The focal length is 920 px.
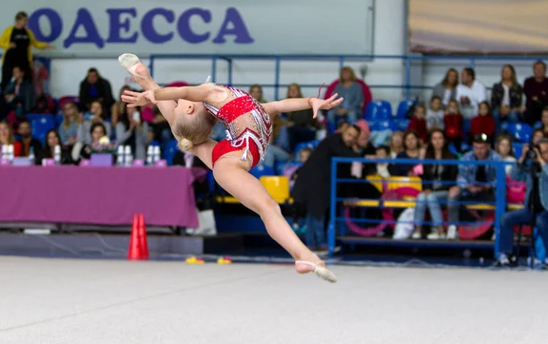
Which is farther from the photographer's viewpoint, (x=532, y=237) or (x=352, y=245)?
(x=352, y=245)

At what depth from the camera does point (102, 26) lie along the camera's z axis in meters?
15.1

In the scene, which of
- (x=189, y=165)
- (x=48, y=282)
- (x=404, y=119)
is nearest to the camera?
(x=48, y=282)

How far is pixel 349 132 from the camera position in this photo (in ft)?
35.5

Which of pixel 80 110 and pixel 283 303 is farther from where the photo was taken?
pixel 80 110

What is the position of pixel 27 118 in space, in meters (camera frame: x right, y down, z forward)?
(-3.93, -0.86, 14.60)

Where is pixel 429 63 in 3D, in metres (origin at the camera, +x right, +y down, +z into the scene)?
(2.46, -1.72, 14.46)

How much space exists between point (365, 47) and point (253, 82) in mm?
1911

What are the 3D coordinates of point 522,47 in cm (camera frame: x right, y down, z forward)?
(377, -188, 1386)

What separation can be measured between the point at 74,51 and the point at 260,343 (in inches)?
456

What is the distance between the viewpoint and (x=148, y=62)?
1527 cm

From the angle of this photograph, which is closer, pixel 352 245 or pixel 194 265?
pixel 194 265

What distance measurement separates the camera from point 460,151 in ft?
40.4

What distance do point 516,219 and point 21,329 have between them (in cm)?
625

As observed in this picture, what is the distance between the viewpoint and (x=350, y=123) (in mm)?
12957

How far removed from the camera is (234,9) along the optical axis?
14.8m

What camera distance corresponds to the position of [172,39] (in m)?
14.9

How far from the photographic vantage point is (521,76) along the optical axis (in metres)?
14.1

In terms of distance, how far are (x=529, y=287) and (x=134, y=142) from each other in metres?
6.41

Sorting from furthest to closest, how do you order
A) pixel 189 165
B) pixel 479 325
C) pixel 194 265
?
pixel 189 165 → pixel 194 265 → pixel 479 325

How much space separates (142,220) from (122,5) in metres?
5.93

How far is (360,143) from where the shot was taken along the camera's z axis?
37.3ft

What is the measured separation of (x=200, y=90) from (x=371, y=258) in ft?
20.3
